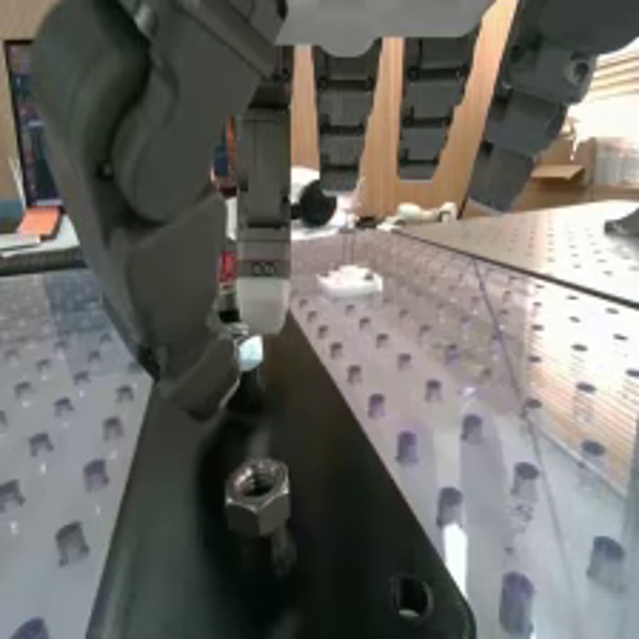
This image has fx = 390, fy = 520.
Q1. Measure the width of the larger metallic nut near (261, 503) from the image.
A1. about 0.5 in

